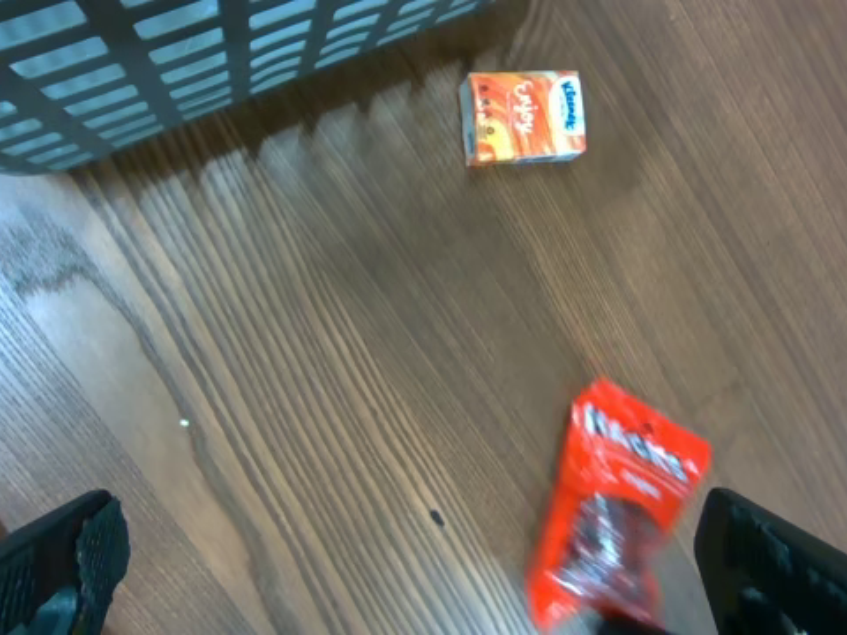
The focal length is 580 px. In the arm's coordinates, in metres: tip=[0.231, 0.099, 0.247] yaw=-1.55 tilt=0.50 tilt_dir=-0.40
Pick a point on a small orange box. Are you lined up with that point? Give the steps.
Small orange box: pixel (523, 106)
Spot straight below the gripper: (315, 373)
Offset right in the picture ≈ 0.120 m
Offset up in the picture ≈ 0.163 m
Picture right, in the arm's axes = (cos(yaw), sin(yaw)) = (cos(-1.55), sin(-1.55)) = (0.021, -1.000)
Picture up, in the arm's axes = (-sin(yaw), cos(yaw)) = (1.000, 0.021)
Move = offset right × picture right + offset up × picture up = 0.120 × (0.021, -1.000) + 0.163 × (1.000, 0.021) = (0.166, -0.117) m
Target = tip + move = (0.231, 0.099) + (0.166, -0.117) = (0.397, -0.018) m
Length of the move = √(0.166² + (-0.117)²) = 0.203 m
Lined up (within 0.02 m)? 0.203 ≥ 0.02, so no
